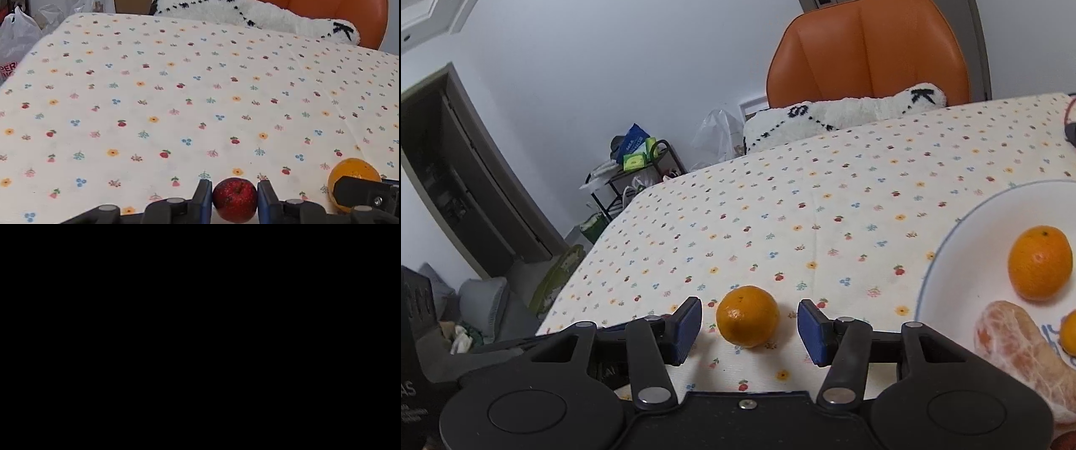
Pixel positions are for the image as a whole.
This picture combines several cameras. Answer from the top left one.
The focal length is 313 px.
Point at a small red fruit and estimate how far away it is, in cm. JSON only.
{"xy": [234, 199], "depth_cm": 14.3}
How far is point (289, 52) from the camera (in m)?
0.389
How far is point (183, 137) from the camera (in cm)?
23.1
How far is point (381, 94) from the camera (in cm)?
35.6
